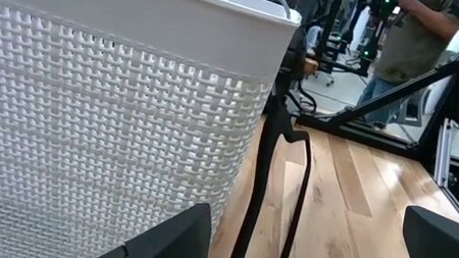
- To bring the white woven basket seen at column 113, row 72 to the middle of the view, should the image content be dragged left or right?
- Right.
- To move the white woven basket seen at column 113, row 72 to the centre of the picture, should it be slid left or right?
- Right.
